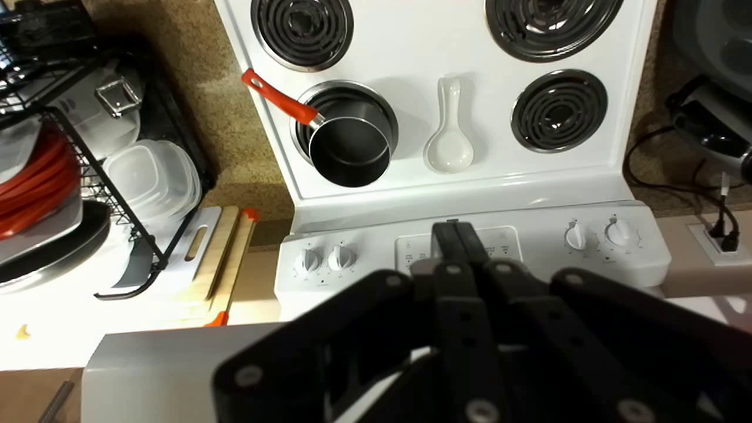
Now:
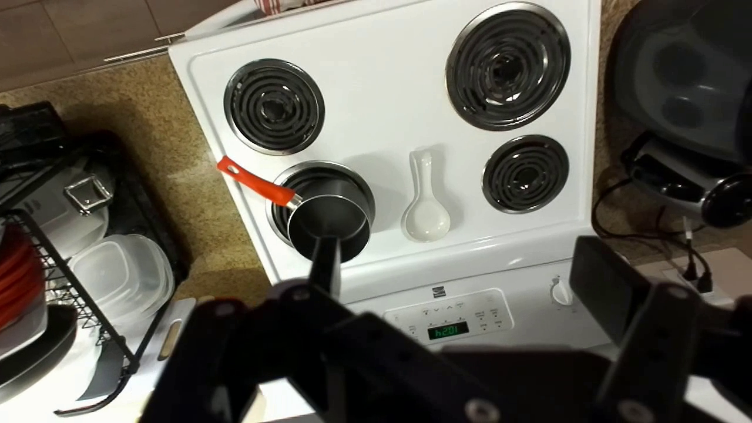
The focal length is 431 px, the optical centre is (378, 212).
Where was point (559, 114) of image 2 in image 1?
[605, 49]
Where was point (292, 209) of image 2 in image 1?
[314, 129]
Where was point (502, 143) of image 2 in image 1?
[538, 75]
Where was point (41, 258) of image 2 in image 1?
[76, 156]
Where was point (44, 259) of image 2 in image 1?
[80, 157]
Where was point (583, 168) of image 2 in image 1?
[622, 110]
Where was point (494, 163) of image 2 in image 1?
[527, 97]
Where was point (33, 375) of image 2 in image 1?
[72, 261]
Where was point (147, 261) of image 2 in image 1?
[176, 167]
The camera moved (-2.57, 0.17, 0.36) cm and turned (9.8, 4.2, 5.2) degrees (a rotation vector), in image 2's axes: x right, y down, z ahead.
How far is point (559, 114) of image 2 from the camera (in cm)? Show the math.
Match in image 1: (605, 49)
Lens distortion: small
Without the rotation = (605, 49) rotated by (-9.8, -4.2, -5.2) degrees = (545, 116)
Parallax in x = 545 − 559 = -14 px
Pixels from centre = 545 − 378 = 167 px
Depth = (focal length × move right − pixels from centre × move ahead) / parallax = (431 × (-2.57) − 167 × 0.36) / (-14) = (-1107.67 − 60.12) / (-14) = -1167.79 / (-14) = 83.4 cm
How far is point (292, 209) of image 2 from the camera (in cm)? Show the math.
Match in image 1: (314, 129)
Lens distortion: small
Without the rotation = (314, 129) rotated by (-9.8, -4.2, -5.2) degrees = (279, 211)
Parallax in x = 279 − 292 = -13 px
Pixels from centre = 279 − 378 = -99 px
Depth = (focal length × move right − pixels from centre × move ahead) / parallax = (431 × (-2.57) − (-99) × 0.36) / (-13) = (-1107.67 − (-35.64)) / (-13) = -1072.03 / (-13) = 82.5 cm
